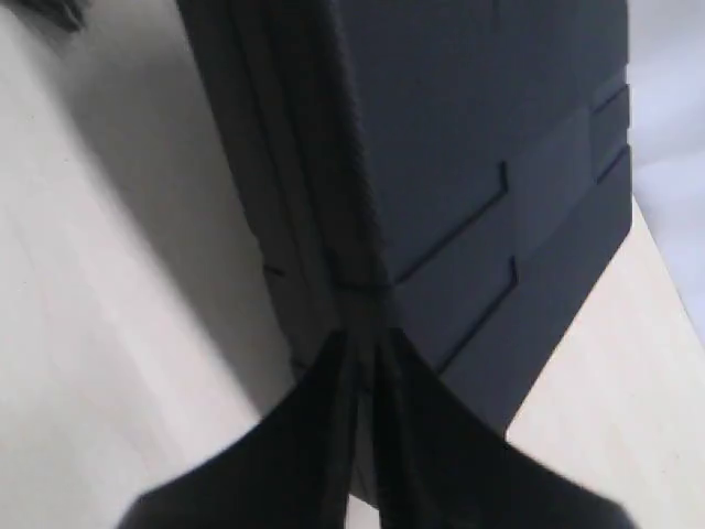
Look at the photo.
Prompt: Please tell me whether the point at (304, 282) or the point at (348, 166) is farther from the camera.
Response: The point at (304, 282)

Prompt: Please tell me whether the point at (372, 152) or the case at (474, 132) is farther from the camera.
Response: The case at (474, 132)

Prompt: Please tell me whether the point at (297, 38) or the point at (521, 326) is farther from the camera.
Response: The point at (521, 326)

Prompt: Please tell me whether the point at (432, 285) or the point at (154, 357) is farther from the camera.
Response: The point at (154, 357)

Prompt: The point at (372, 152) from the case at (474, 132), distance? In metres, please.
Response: 0.049 meters

